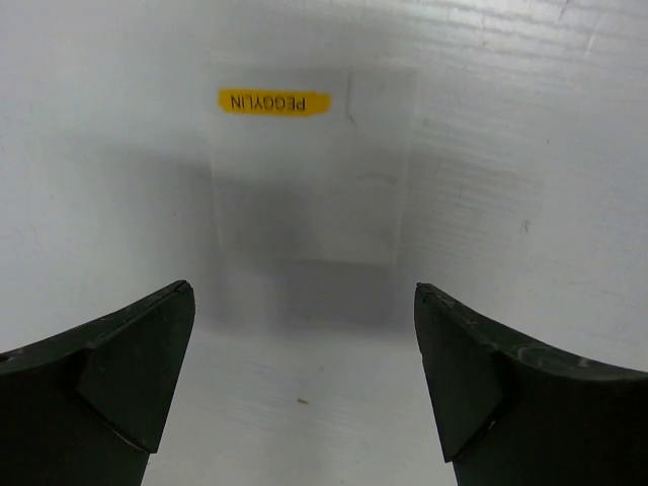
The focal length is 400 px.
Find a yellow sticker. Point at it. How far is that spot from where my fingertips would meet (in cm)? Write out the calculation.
Where the fingertips would meet: at (302, 291), depth ≈ 14.9 cm
Yellow sticker: at (274, 101), depth ≈ 15.0 cm
Ahead = object depth - fingertip depth = 15.0 - 14.9 = 0.1 cm
Right of the fingertips ≈ -1.0 cm
Down from the fingertips ≈ -7.2 cm
Total distance = √(ahead² + right² + down²) = √(0.1² + (-1.0)² + (-7.2)²) = 7.3 cm
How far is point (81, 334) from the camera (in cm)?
9.3
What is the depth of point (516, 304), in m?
0.181
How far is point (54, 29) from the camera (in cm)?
14.9
